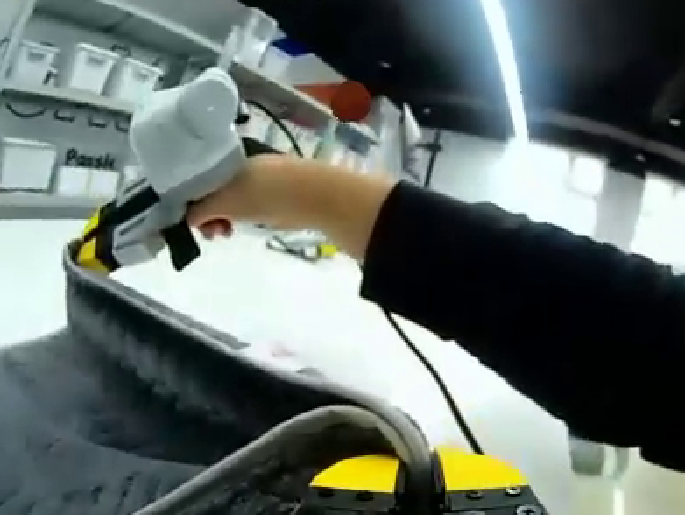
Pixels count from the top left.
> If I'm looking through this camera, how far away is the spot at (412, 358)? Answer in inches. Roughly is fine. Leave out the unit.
18
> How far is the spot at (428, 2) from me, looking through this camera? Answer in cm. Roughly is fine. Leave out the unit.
254
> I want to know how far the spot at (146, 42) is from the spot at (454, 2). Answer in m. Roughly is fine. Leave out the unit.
2.42
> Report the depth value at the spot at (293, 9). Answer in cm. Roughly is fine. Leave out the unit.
307
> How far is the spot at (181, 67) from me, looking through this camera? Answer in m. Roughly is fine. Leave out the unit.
2.63
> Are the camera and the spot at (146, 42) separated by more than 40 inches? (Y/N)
Y
